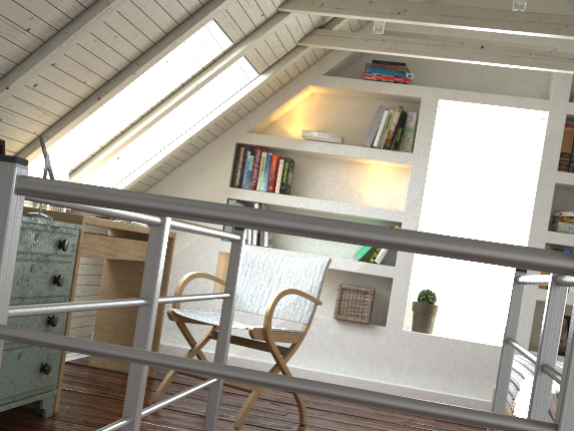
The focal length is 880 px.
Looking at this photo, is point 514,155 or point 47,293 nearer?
point 47,293

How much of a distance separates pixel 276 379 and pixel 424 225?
4396 millimetres

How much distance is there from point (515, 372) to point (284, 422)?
42.0 inches

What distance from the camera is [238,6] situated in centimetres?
381

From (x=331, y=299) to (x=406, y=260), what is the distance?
545 millimetres

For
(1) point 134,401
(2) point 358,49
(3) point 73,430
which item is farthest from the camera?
(2) point 358,49

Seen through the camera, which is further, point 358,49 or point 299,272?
point 358,49

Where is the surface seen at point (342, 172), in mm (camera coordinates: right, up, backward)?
(329, 252, -5347)

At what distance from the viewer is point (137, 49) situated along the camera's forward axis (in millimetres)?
3541

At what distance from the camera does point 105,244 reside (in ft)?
12.8

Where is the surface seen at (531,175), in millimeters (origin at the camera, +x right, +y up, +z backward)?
(1405, 222, -5171)

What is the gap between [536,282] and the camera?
6.49 feet

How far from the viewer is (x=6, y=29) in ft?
9.20

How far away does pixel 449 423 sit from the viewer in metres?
4.79

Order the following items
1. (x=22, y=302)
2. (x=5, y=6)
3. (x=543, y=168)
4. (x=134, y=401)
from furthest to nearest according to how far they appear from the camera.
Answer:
(x=543, y=168) > (x=22, y=302) > (x=5, y=6) > (x=134, y=401)

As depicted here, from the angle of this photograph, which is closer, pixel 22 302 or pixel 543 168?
pixel 22 302

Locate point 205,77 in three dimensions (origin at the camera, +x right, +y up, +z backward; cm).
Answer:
(-38, 64, -418)

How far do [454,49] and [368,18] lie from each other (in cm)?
70

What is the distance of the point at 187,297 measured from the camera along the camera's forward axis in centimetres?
210

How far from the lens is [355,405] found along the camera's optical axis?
4.89 meters

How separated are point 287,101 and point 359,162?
0.57 m

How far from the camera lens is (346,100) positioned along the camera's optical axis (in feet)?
17.6

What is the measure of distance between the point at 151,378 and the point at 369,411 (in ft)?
3.92
